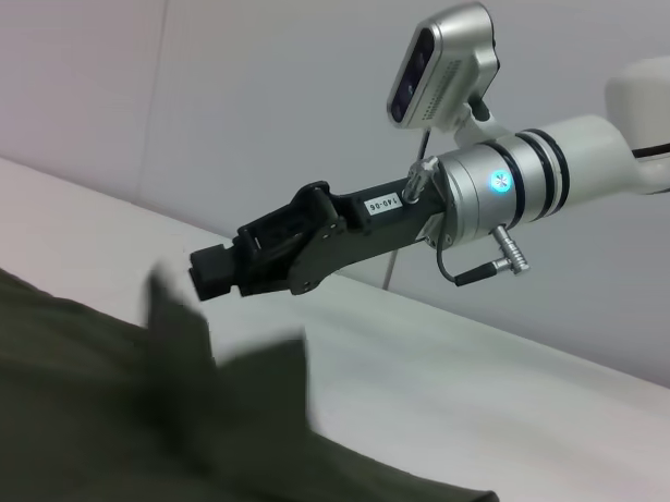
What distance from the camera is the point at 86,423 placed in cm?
39.7

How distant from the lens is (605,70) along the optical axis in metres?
0.720

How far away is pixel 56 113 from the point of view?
0.989m

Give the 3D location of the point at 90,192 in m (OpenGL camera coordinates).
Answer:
(-0.352, 0.085, -0.964)

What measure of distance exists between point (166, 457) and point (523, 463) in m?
0.264

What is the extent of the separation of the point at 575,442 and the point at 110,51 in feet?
2.560

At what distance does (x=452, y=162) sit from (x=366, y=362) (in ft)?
0.766

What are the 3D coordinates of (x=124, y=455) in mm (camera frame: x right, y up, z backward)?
(-118, -116, -376)

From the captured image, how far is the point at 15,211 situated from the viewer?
0.790 meters

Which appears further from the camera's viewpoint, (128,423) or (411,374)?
(411,374)

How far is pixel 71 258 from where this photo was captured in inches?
26.94

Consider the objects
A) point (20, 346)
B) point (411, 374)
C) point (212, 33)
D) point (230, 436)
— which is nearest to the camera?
point (230, 436)

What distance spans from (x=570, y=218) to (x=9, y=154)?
81.8 centimetres

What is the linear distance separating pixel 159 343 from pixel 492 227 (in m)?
0.251

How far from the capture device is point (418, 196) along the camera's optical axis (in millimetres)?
441

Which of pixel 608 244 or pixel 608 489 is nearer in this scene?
pixel 608 489

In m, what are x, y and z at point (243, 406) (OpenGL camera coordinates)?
(-0.059, -0.101, -0.429)

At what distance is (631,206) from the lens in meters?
0.740

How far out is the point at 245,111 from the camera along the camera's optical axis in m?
0.885

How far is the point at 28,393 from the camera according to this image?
1.372 ft

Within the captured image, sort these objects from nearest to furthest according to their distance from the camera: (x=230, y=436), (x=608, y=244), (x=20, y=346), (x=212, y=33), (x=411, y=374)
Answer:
(x=230, y=436), (x=20, y=346), (x=411, y=374), (x=608, y=244), (x=212, y=33)

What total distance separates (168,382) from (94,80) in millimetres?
655
